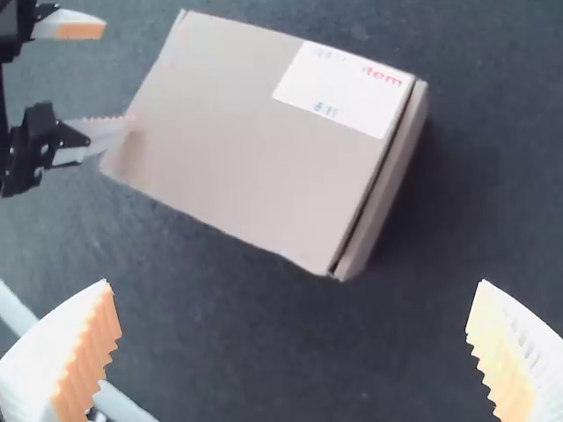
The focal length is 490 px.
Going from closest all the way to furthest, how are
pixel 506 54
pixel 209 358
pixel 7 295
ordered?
1. pixel 506 54
2. pixel 209 358
3. pixel 7 295

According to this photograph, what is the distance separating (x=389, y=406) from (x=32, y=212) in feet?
1.339

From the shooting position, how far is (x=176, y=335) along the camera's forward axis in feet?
1.329

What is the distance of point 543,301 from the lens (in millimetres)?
317

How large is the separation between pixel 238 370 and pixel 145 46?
1.019 ft

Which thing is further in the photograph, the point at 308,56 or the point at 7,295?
the point at 7,295

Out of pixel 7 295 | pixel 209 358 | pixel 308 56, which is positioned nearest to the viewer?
pixel 308 56

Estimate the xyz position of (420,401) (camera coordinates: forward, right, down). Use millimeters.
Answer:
(343, 104, 141)

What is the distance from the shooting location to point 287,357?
0.375 metres

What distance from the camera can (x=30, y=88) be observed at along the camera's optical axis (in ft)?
1.544

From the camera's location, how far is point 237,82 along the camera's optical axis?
296 millimetres

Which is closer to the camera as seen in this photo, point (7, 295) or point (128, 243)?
point (128, 243)

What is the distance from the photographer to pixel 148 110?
320 mm

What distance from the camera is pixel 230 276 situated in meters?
0.390

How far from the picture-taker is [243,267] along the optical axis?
1.269 ft

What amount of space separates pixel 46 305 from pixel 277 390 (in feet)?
0.882

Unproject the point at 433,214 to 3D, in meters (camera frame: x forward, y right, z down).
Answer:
(0.344, 0.107, -0.005)

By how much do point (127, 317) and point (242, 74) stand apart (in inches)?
9.96

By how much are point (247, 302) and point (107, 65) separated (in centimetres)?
27.2

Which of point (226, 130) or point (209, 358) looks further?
point (209, 358)

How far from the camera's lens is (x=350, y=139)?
10.64 inches

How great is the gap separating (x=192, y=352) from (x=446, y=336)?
0.698 ft

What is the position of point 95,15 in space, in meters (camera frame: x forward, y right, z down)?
(0.444, -0.210, -0.225)
